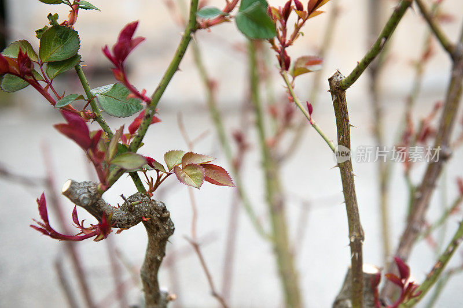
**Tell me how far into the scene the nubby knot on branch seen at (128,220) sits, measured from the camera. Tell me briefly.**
0.459 m from the camera.

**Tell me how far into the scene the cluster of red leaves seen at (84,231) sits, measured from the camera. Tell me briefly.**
0.446 m from the camera.

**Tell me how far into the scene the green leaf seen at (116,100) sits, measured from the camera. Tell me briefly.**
0.453 m from the camera.

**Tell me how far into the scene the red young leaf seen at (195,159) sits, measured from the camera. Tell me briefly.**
0.470 m from the camera.

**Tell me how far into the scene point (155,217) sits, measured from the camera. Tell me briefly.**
0.483 m from the camera.

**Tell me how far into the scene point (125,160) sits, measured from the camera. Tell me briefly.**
0.420 m from the camera.

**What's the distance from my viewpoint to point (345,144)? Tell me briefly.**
Close to 0.484 m.

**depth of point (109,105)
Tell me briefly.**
Close to 0.448 m.

